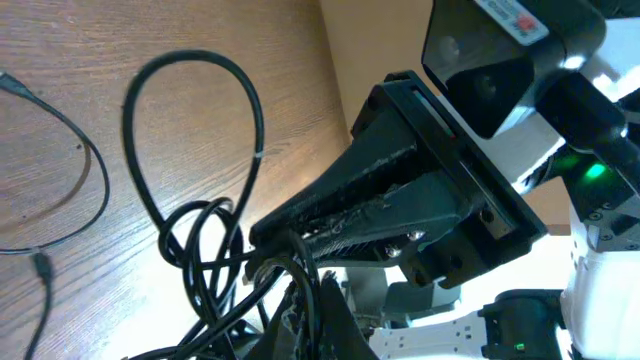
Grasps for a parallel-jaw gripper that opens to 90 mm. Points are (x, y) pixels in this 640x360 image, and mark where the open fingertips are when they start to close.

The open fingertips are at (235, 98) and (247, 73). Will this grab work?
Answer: Yes

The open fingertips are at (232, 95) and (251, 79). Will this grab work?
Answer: Yes

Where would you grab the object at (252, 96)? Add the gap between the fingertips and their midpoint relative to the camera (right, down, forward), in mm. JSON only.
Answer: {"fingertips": [[193, 43], [201, 70]], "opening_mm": 35, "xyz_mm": [-161, -162, 423]}

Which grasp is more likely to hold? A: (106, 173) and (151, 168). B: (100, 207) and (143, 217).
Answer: A

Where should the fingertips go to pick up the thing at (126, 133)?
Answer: [[113, 173], [146, 169]]

